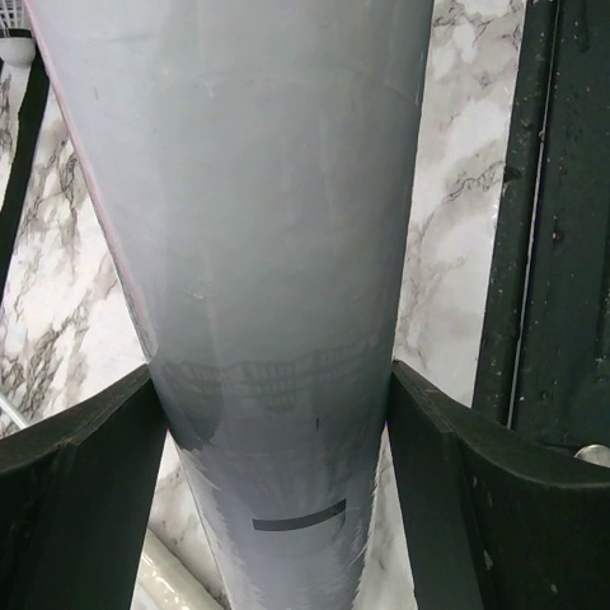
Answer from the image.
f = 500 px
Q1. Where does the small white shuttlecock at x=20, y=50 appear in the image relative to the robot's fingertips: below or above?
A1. above

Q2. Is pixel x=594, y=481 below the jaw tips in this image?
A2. yes

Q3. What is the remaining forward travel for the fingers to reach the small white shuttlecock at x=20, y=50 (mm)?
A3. 309 mm

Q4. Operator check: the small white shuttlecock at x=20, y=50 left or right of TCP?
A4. left

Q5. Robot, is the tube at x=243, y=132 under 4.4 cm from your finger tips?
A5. no

